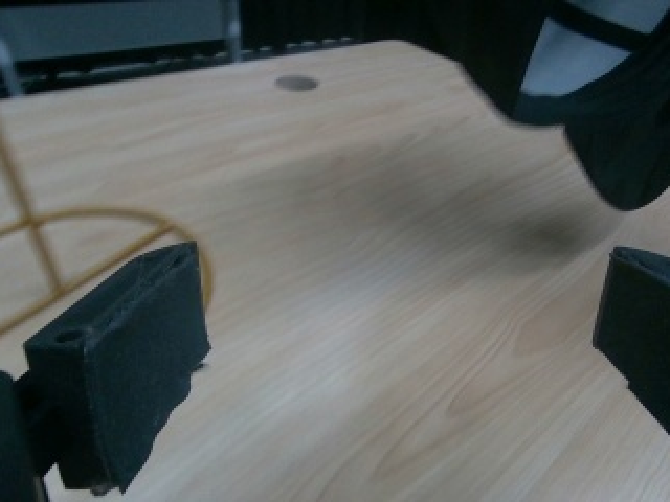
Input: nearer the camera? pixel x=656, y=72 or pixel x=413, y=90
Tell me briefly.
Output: Pixel x=656, y=72, I think.
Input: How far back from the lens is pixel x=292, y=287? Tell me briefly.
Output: About 10.9 inches.
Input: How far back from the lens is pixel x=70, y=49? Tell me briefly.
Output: 59.2 inches from the camera.
